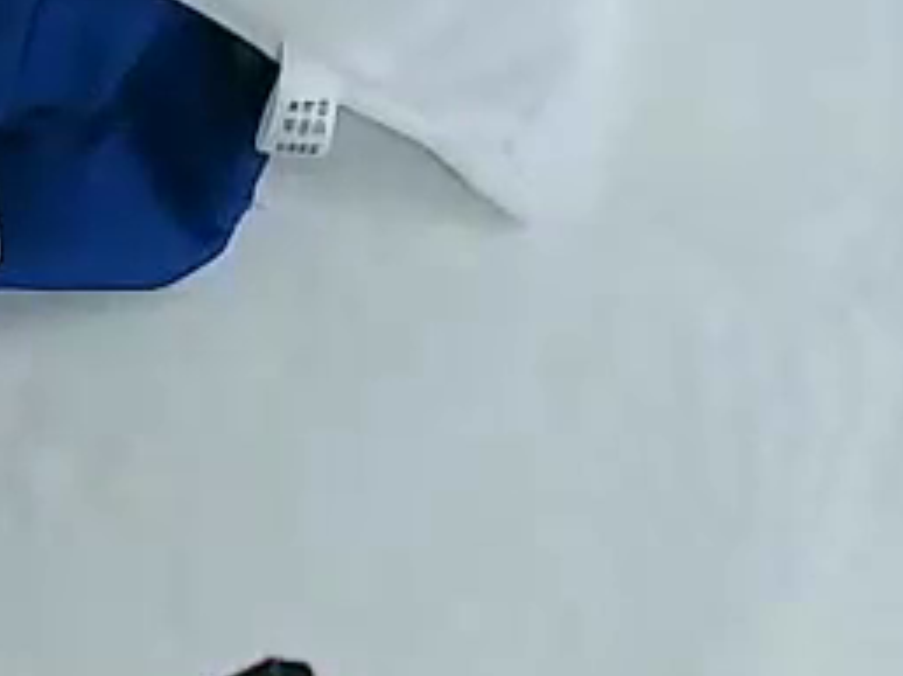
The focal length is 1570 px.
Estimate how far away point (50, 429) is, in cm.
27.1
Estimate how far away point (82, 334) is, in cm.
27.2
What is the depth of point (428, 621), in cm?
27.8
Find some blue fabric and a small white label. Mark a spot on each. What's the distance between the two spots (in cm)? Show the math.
Blue fabric: pixel (113, 103), depth ≈ 25.9 cm
Small white label: pixel (309, 96), depth ≈ 27.5 cm
Offset across the image ≈ 3.2 cm
Depth offset = 27.5 - 25.9 = 1.6 cm
Straight-line distance = √(offset across the image² + depth offset²) = √(3.2² + 1.6²) = 3.6 cm
